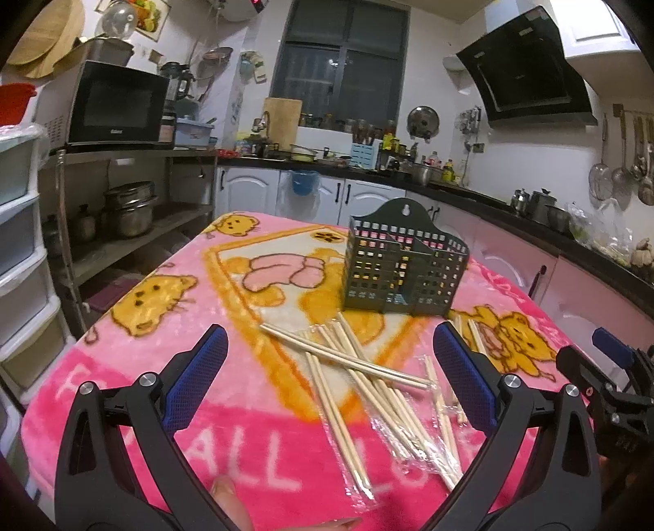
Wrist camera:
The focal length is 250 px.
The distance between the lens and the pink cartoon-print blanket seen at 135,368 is 177 millimetres.
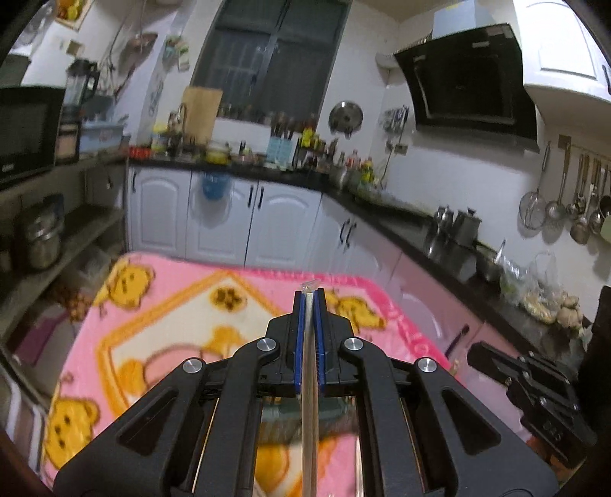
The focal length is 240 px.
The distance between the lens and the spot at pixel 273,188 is 1390 millimetres.
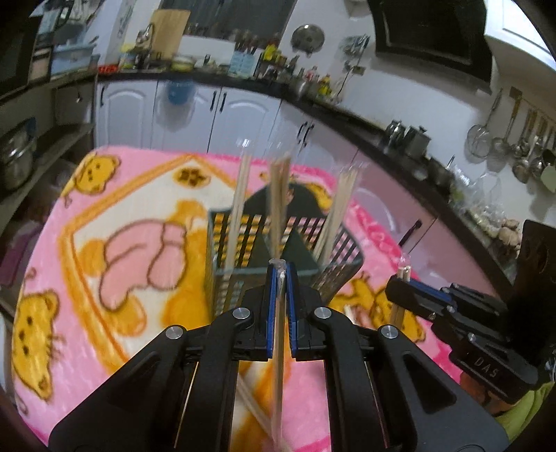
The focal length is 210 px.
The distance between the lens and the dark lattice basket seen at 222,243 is 250 millimetres.
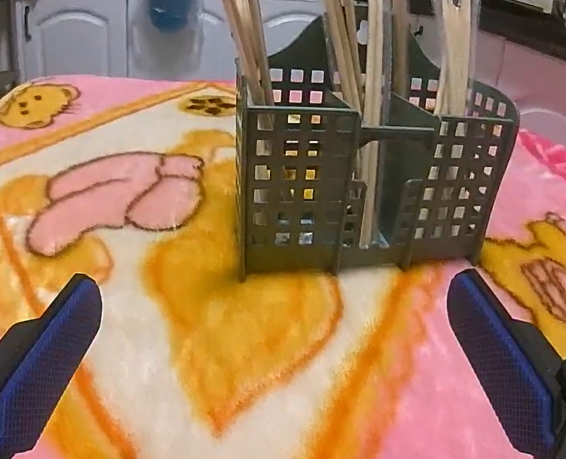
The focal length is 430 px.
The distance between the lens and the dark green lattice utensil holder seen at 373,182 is 261 millimetres.
